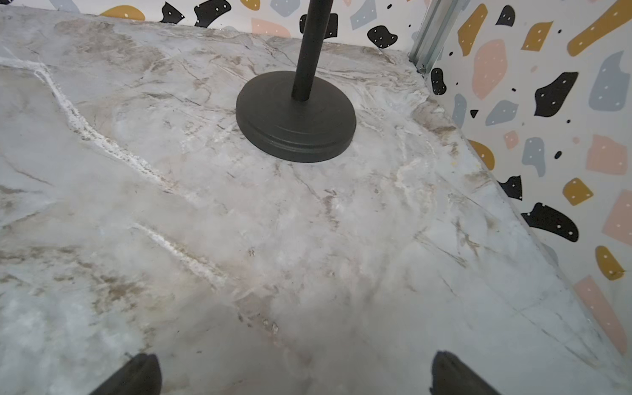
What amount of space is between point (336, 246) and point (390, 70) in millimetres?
270

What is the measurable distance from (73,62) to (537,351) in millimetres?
421

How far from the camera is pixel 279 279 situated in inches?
6.76

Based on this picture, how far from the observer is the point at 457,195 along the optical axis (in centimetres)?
25.5

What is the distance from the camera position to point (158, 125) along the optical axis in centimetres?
22.7

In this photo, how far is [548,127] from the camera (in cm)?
30.0

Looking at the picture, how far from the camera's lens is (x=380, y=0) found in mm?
400

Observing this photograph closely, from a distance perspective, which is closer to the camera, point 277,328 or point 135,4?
point 277,328

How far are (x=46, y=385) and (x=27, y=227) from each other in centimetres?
8.8

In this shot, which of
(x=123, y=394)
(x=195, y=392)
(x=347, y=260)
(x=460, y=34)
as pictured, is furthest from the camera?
(x=460, y=34)

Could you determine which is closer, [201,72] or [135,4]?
[201,72]

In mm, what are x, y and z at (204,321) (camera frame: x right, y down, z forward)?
(-60, 62, 148)

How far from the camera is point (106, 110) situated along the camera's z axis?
22.5 cm

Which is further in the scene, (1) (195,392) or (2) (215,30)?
(2) (215,30)

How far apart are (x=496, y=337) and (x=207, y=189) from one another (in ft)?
0.681

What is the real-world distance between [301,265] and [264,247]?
2.6 cm

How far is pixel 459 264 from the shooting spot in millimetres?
210

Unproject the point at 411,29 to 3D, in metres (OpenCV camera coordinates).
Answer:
(0.136, -0.226, 0.431)

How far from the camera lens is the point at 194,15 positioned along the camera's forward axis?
1.197 feet

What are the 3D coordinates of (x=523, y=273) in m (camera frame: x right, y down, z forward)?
(0.149, 0.052, 0.217)

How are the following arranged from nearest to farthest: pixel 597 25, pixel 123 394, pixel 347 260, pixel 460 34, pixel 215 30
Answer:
pixel 123 394, pixel 347 260, pixel 597 25, pixel 215 30, pixel 460 34

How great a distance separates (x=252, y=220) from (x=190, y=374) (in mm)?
90

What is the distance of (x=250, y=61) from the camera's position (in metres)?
0.316
